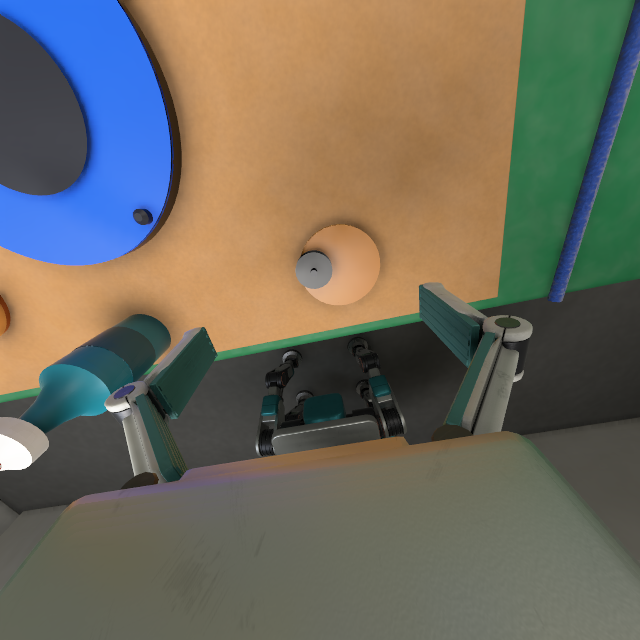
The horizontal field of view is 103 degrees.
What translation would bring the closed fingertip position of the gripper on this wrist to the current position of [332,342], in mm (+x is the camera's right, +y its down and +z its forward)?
(65, 107, 1036)

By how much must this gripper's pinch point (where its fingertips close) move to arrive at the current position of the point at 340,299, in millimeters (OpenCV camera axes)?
(32, -28, 156)

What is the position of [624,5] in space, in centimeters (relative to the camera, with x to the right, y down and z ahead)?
(27.4, -28.3, 22.6)

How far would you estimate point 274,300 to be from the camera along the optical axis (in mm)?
342

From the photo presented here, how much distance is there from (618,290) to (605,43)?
1373 millimetres

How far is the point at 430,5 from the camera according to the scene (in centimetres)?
22.3

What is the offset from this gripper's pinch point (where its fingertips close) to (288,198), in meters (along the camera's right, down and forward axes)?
(-0.031, -0.140, 0.116)

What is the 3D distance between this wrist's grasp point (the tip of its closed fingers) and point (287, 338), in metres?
0.20

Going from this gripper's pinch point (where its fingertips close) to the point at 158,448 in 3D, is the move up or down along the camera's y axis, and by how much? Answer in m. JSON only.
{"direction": "down", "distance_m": 0.042}

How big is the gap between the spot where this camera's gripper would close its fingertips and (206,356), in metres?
0.07

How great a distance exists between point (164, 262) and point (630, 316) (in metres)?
1.85

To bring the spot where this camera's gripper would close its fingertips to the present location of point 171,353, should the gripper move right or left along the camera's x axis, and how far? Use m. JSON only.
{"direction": "left", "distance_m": 0.080}

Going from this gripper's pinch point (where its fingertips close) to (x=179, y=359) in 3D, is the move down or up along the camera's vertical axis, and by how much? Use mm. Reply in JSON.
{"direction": "down", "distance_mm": 21}

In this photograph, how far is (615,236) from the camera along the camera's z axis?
31.2 centimetres

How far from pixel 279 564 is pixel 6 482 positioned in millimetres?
2790

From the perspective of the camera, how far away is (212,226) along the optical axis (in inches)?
11.82

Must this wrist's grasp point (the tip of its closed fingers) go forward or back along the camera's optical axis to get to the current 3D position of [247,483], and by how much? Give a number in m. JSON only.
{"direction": "back", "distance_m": 0.124}

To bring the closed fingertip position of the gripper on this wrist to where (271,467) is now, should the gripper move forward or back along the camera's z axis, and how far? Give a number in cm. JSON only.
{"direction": "back", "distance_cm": 12.1}

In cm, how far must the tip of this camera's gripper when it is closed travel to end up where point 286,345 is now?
21.2

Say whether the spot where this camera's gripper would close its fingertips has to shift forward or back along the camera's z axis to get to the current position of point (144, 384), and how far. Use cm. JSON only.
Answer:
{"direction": "back", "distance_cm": 5.2}
